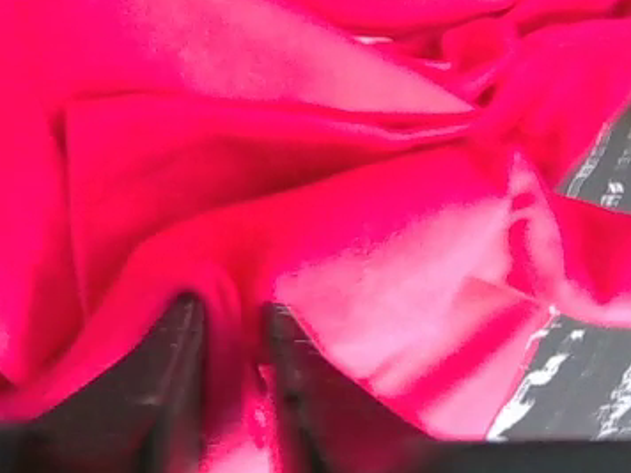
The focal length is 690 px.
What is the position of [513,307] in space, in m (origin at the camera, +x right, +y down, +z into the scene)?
(0.058, 0.021, 0.211)

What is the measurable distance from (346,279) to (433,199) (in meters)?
0.035

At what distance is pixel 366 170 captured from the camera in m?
0.184

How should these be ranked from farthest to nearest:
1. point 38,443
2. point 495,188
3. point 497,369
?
point 497,369 > point 495,188 > point 38,443

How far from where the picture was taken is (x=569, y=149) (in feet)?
0.845

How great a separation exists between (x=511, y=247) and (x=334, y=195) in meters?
0.062

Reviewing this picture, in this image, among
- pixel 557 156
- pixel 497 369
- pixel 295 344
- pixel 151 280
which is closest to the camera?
pixel 295 344

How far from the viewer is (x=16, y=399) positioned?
159 millimetres

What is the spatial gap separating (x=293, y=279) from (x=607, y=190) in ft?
0.772

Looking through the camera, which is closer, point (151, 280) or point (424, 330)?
point (151, 280)

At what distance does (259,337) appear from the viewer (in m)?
0.137

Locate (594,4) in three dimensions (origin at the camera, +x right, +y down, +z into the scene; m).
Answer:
(0.093, -0.078, 0.240)

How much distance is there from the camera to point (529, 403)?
1.395 ft

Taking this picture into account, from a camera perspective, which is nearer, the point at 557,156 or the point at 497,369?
the point at 497,369

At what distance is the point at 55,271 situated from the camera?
158 millimetres

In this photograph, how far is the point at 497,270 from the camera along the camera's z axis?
204mm

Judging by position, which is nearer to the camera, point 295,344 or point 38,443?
point 38,443

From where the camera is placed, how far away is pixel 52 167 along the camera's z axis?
153 mm

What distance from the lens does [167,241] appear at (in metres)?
0.154

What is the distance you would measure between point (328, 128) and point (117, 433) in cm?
12.2

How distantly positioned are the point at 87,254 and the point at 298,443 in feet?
0.330

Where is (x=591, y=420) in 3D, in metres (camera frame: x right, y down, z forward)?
(0.189, 0.128, 0.499)

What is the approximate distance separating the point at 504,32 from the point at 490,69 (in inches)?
0.59
